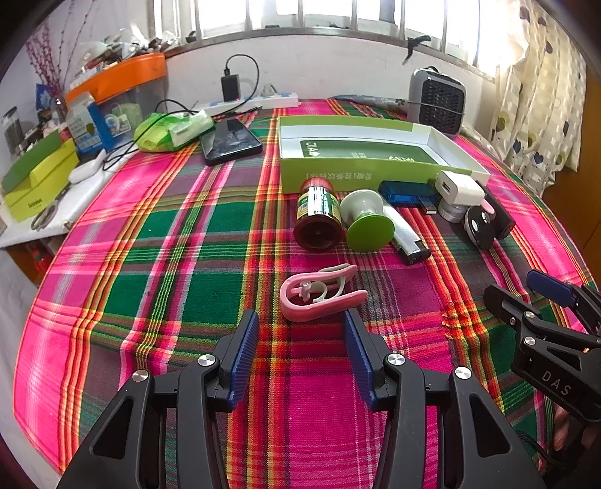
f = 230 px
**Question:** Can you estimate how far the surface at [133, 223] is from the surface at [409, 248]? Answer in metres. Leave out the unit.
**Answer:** 0.245

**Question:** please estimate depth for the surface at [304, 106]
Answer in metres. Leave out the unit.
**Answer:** 0.442

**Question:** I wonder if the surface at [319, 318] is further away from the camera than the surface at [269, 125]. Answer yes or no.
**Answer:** No.

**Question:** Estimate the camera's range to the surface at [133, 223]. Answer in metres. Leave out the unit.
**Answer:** 0.185

